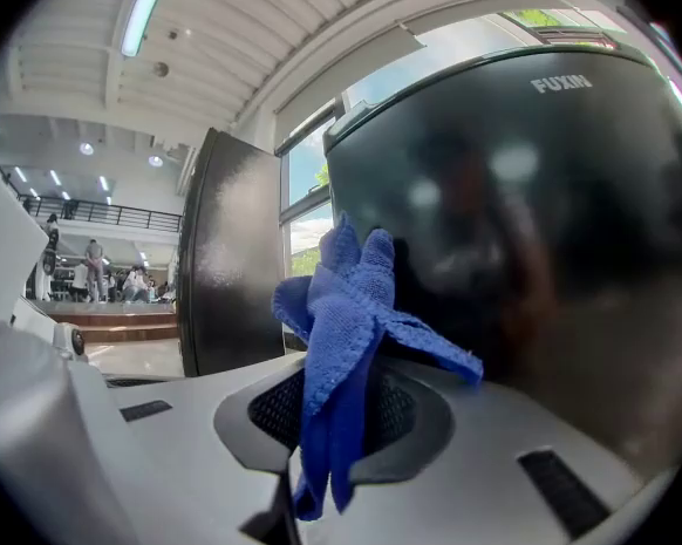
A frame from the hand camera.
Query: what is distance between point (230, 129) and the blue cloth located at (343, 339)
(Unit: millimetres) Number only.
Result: 3311
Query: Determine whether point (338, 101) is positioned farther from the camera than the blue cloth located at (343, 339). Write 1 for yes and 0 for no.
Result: 1
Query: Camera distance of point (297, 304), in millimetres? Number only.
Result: 102
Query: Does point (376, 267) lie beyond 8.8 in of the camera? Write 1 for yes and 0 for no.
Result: 0
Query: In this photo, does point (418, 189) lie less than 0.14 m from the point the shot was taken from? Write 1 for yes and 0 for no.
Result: 1
